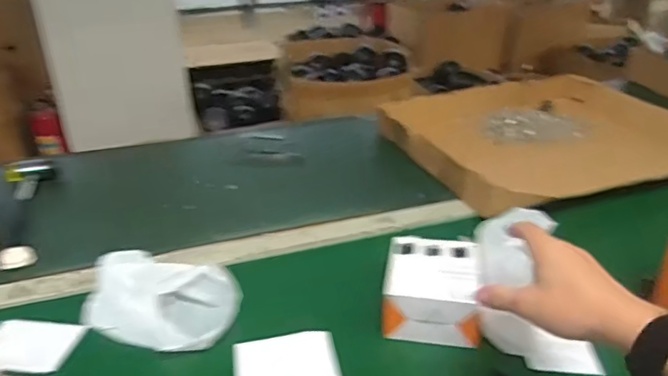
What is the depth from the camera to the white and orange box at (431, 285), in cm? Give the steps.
Edges: (431, 239), (431, 344)
Physical size across the view ≈ 12.1 cm
Apparent size = 344 − 239 = 105 px
Focal length ≈ 530 px
Distance from the camera = focal length × physical size / apparent size = 530 × 12.1 / 105 = 61.1 cm
